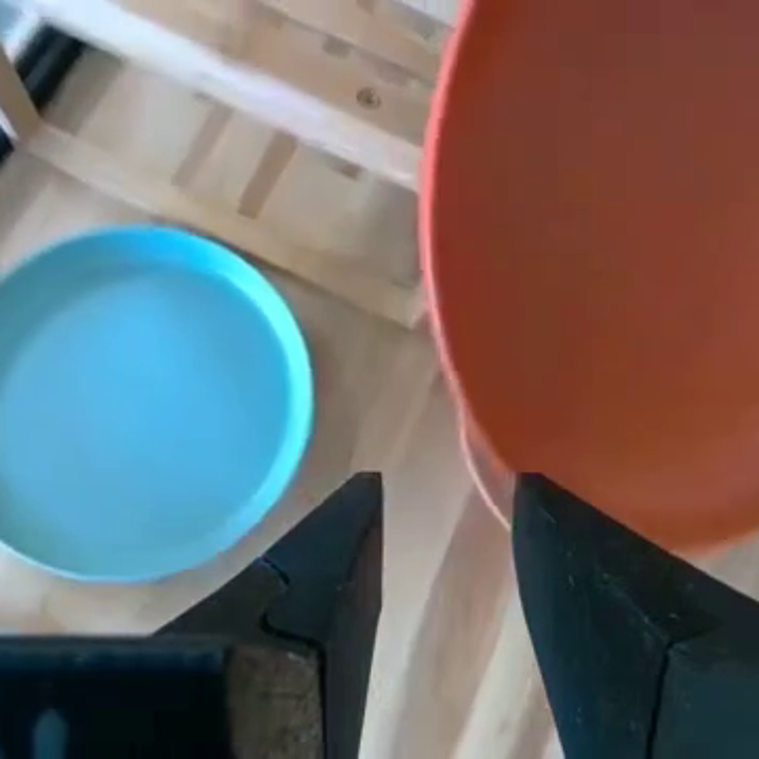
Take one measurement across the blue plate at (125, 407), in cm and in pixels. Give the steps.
Physical span ≈ 18.4 cm
Edges: (29, 261), (221, 548)
Span in the image = √((221 − 29)² + (548 − 261)²) = 345 px
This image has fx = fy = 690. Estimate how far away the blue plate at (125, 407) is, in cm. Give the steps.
Depth = focal length × physical span ÷ span in the image = 690 × 18.4 ÷ 345 = 36.8 cm
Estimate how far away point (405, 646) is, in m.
0.358
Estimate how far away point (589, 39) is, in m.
0.167
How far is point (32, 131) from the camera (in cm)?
38.7
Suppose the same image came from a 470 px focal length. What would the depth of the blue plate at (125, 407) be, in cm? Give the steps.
Depth = focal length × physical span ÷ span in the image = 470 × 18.4 ÷ 345 = 25.1 cm
